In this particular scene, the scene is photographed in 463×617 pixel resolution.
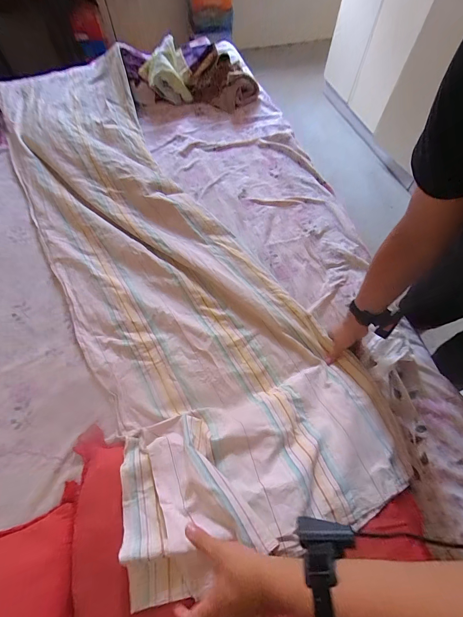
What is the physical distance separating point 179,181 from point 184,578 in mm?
969

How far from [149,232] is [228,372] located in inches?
18.78

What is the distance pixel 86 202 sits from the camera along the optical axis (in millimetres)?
856

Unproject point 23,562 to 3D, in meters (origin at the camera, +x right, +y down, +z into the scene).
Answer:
(-0.365, 0.447, 0.474)

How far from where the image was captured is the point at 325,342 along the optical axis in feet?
2.243

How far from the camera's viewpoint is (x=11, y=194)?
89.9cm

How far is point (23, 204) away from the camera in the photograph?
0.885 meters

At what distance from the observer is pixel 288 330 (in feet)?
2.297

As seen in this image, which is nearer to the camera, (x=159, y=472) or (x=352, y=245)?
(x=159, y=472)

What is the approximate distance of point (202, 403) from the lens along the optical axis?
629 mm

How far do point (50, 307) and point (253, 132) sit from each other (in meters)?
0.881

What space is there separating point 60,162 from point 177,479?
995 mm

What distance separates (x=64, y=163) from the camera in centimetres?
87.8

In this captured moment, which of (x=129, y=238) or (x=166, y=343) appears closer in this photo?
(x=166, y=343)

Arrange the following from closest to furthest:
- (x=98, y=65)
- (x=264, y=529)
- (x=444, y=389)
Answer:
(x=264, y=529) < (x=444, y=389) < (x=98, y=65)

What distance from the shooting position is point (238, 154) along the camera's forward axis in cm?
94.0

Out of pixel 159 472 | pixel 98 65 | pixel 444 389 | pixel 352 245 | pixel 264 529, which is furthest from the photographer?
pixel 98 65

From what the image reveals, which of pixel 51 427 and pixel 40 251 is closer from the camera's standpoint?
pixel 51 427

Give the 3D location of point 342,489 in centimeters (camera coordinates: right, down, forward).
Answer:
(19.1, 30.9, 46.1)

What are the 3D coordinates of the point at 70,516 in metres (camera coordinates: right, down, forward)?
(-0.312, 0.405, 0.523)

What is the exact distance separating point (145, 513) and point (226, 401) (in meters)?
0.256

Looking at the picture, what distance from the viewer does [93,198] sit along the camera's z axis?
0.852 m

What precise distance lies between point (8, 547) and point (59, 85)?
1339mm
